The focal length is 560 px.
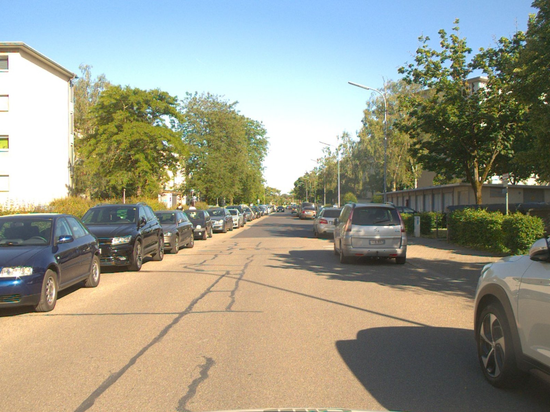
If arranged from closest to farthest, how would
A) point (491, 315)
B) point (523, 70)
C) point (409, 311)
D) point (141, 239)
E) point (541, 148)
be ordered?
point (491, 315) → point (409, 311) → point (141, 239) → point (523, 70) → point (541, 148)

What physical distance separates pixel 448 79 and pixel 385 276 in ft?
71.7

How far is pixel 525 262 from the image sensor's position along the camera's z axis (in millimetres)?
4519

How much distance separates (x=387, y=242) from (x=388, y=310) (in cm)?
669

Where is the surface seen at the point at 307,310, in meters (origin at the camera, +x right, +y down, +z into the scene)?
(0.47, 1.45, 8.05)

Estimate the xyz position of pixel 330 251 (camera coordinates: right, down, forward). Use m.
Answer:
(1.95, 1.52, 19.54)

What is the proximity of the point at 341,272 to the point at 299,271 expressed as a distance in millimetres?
990

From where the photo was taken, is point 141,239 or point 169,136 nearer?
point 141,239

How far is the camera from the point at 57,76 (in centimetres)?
4496

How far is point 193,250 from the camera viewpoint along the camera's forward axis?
20.3 meters

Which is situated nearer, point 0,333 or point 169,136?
point 0,333

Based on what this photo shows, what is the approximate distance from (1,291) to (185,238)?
1260 cm

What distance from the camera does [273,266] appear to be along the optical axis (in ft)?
45.9

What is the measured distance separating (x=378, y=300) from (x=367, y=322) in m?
1.86

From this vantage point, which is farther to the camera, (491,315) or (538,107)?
(538,107)

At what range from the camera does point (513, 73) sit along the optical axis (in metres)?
18.8

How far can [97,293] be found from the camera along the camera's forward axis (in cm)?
1000

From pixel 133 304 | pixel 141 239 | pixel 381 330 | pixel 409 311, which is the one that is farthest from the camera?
pixel 141 239

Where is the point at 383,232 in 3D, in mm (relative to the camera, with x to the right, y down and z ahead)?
(2861, 674, 14620)

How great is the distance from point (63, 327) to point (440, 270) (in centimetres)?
918

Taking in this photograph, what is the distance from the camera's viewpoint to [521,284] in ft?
14.6

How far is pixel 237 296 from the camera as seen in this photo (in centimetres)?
928

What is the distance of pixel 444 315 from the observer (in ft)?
25.9
